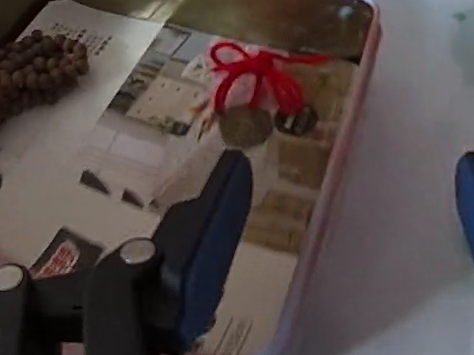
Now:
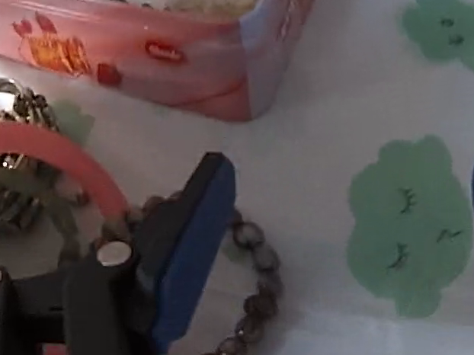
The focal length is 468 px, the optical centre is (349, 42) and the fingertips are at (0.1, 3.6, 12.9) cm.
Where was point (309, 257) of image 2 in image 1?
out of view
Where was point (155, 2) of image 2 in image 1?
[138, 189]
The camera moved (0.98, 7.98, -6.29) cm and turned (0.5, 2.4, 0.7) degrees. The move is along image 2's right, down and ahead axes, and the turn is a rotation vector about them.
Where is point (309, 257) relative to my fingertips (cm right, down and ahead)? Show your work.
Match in image 1: out of view, so can't triangulate
Estimated depth ~ 13.3 cm
Right of the camera ~ -1.2 cm
Down from the camera ~ 6.6 cm
From the fingertips = (right, down, depth) - fingertips = (-1.2, 6.6, 13.3) - (0.1, 3.6, 12.9) = (-1.3, 3.0, 0.4) cm
If I closed now, would that point be between the fingertips? no
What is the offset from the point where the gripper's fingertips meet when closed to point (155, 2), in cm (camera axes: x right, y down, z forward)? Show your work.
Match in image 1: (138, 189)
Lens distortion: too large to triangulate
Estimated depth ~ 22.3 cm
Right of the camera ~ -9.9 cm
Down from the camera ~ -2.0 cm
From the fingertips = (right, down, depth) - fingertips = (-9.9, -2.0, 22.3) - (0.1, 3.6, 12.9) = (-10.0, -5.6, 9.4) cm
If I closed now, would that point be between the fingertips? no
